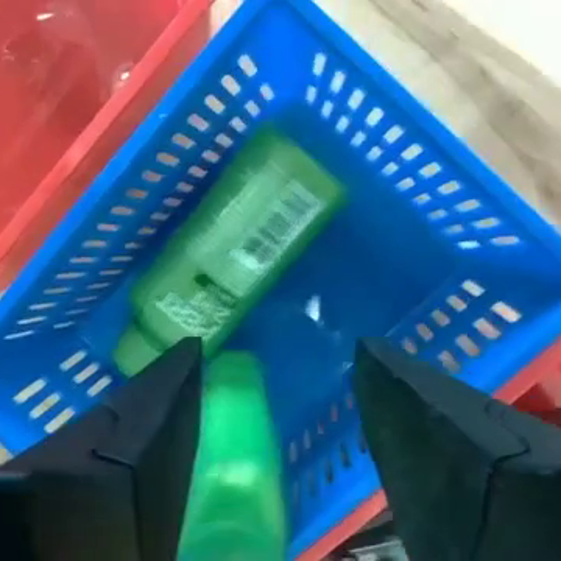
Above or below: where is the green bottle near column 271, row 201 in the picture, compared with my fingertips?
above
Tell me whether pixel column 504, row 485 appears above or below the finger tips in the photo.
below
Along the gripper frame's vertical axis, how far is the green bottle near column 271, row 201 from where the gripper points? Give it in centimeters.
up: 2.2
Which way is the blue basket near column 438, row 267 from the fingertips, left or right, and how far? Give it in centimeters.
right: 5.8
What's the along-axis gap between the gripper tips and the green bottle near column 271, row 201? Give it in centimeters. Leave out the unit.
6.3
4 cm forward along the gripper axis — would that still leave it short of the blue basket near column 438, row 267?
yes
